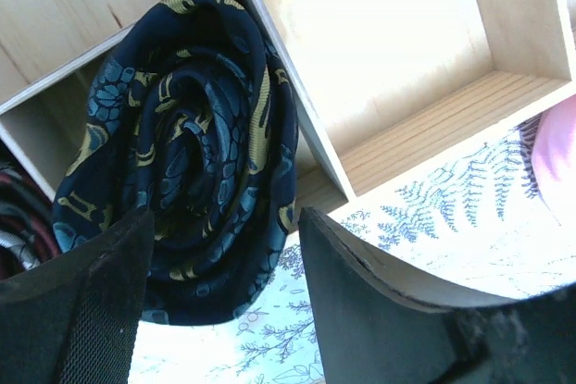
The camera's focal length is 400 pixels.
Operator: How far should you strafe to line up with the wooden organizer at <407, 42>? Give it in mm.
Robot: 93 millimetres to the right
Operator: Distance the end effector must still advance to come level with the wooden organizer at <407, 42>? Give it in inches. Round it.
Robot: 4 inches
